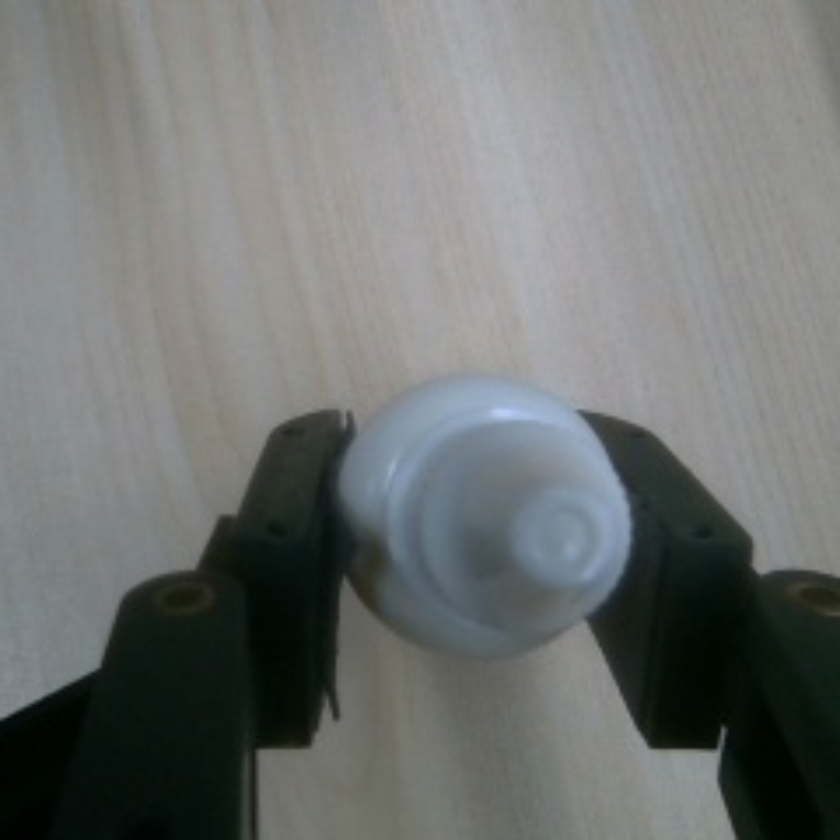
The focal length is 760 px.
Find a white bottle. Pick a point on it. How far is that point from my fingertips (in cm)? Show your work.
Where the fingertips would meet: at (443, 464), depth ≈ 11.2 cm
White bottle: at (477, 533), depth ≈ 7.3 cm
Forward = object depth − fingertip depth = 7.3 − 11.2 = -3.9 cm
Right of the fingertips ≈ 0.0 cm
Down from the fingertips ≈ 0.4 cm
Total distance = √(forward² + right² + down²) = √((-3.9)² + 0.0² + 0.4²) = 3.9 cm
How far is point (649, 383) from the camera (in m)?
0.132
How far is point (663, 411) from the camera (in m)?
0.132
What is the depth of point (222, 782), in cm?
5.0
